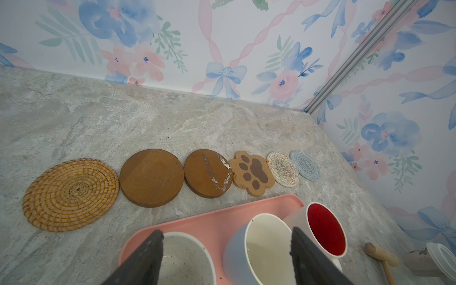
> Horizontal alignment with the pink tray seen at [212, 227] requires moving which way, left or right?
left
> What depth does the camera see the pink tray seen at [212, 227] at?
Roughly 11.0 inches.
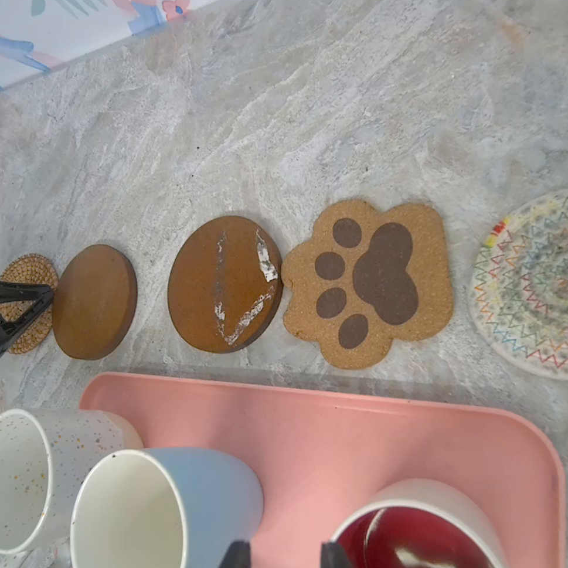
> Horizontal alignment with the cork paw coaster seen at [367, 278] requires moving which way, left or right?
right
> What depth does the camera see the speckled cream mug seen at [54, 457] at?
Roughly 10.2 inches.
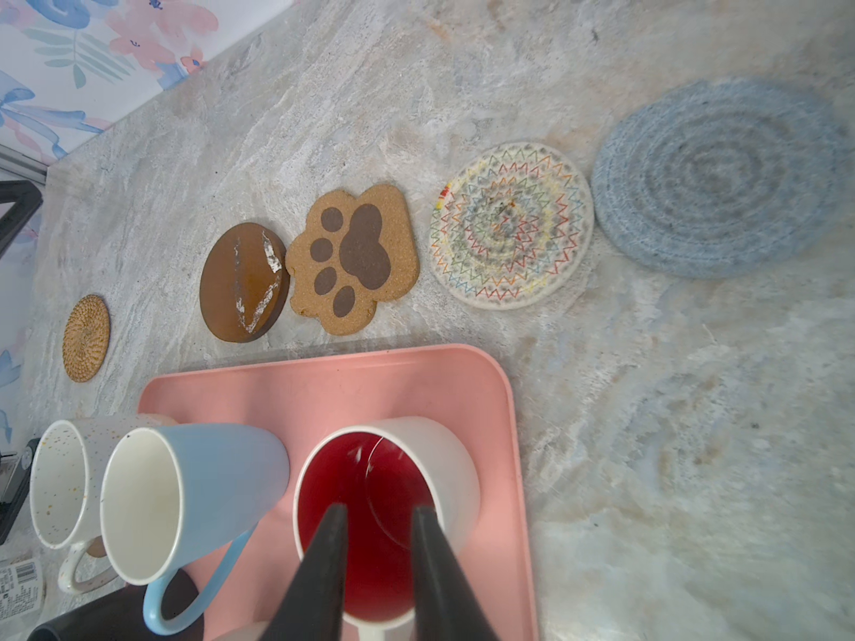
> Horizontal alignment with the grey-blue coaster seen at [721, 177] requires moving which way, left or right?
right
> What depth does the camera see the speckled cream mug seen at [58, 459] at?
Roughly 12.3 inches.
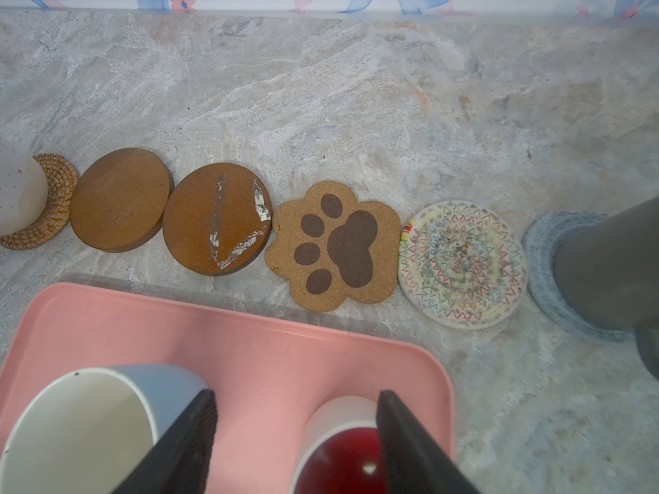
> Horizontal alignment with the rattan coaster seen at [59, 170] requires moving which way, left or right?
left
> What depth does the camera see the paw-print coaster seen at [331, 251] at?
Roughly 10.3 inches.
